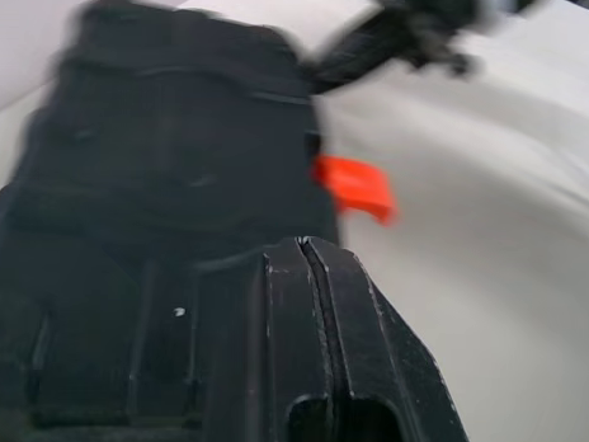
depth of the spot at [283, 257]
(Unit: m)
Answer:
0.081 metres.
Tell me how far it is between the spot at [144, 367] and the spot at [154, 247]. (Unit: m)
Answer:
0.040 metres.
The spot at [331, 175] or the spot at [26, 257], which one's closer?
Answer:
The spot at [26, 257].
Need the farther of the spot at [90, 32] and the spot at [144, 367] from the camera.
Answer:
The spot at [90, 32].
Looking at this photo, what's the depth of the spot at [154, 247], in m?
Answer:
0.154 metres.
